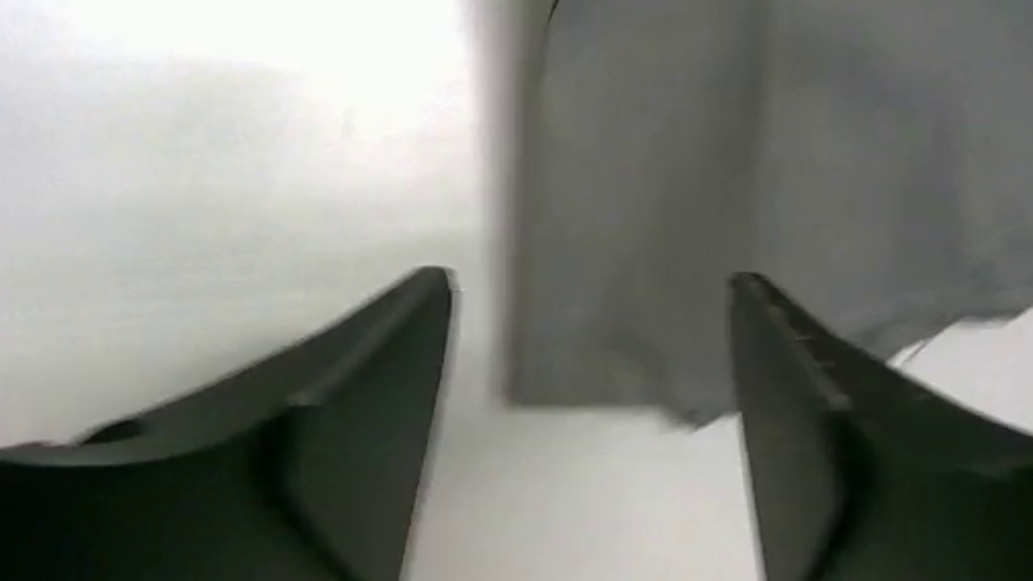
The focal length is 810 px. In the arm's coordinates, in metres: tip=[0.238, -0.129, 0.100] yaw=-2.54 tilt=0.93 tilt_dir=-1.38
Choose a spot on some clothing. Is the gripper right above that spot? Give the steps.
Clothing: at (888, 37)
Going straight down, the gripper lands at: (448, 238)
Gap right in the picture: about 0.139 m
Gap up in the picture: about 0.062 m
Picture right, in the arm's axes = (cos(yaw), sin(yaw)) = (cos(-2.54), sin(-2.54)) = (-0.824, -0.566)
Picture up, in the arm's axes = (-sin(yaw), cos(yaw)) = (0.566, -0.824)
Move = gap right * picture right + gap up * picture up = 0.139 * (-0.824, -0.566) + 0.062 * (0.566, -0.824) = (-0.079, -0.130) m
New position = tip + move = (0.238, -0.129) + (-0.079, -0.130) = (0.159, -0.259) m
Length of the move = sqrt((-0.079)^2 + (-0.130)^2) = 0.152 m
Lined up (within 0.02 m)? 0.152 >= 0.02, so no
